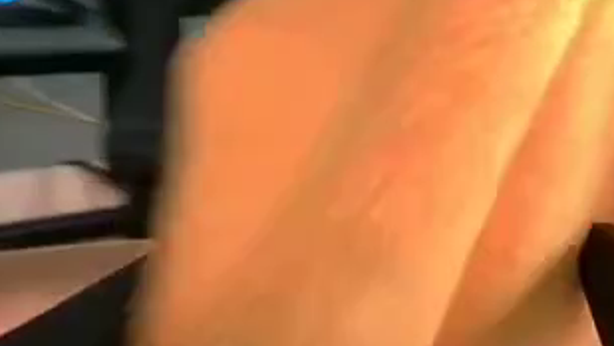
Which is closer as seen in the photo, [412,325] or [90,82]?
[412,325]

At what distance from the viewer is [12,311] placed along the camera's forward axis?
51.2 cm

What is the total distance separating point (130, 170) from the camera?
0.546 metres

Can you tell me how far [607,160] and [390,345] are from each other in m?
0.049

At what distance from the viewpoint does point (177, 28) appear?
0.521 meters

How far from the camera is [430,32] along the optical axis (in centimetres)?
8.4

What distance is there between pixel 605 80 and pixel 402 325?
0.050m

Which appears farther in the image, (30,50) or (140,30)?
(30,50)

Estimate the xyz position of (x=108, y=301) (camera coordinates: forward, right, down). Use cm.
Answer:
(7.8, -2.3, 1.5)

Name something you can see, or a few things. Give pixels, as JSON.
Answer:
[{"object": "cloth", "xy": [499, 162]}]

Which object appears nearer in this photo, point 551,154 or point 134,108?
point 551,154

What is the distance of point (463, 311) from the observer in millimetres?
96

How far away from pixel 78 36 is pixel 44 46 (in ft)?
0.169

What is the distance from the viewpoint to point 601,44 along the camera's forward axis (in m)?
0.094

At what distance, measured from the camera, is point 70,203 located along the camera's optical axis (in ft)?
2.140

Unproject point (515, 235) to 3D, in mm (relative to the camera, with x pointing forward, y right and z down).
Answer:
(96, 32, 9)

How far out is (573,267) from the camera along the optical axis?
0.104 metres

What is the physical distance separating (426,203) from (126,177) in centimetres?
49.9
